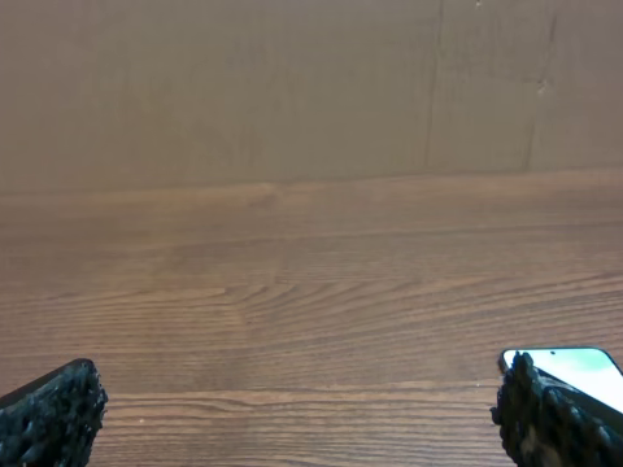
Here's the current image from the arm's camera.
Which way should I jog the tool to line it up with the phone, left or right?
Right.
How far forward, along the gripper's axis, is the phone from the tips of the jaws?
14.9 centimetres.
